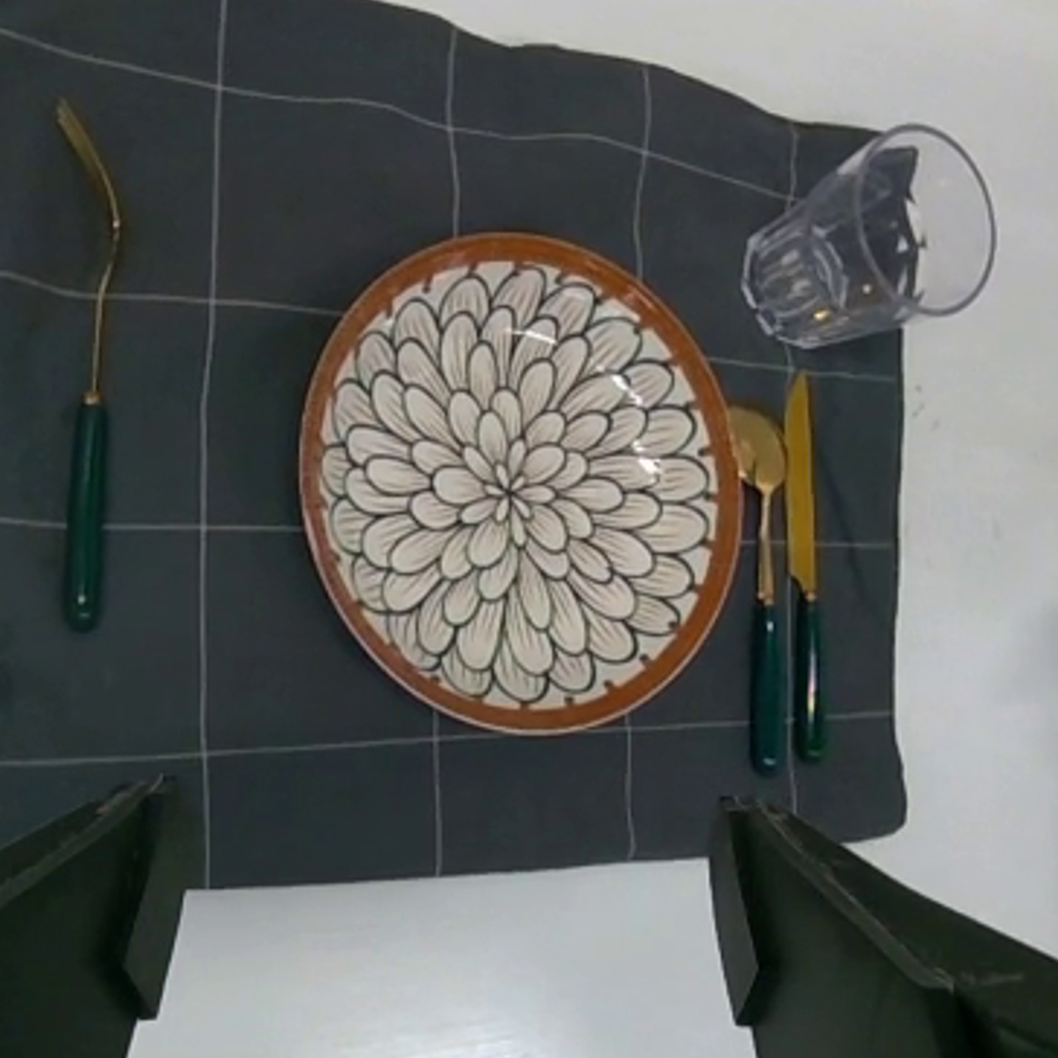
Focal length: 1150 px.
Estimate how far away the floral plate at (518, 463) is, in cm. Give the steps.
True size ≈ 20.6 cm
Opposite edges: (520, 236), (520, 731)
Size in the image = 731 − 236 = 495 px
Distance from the camera = focal length × true size / size in the image = 1150 × 20.6 / 495 = 47.9 cm
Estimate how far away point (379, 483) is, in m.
0.471
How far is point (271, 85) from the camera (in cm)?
45.2
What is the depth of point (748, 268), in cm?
55.9
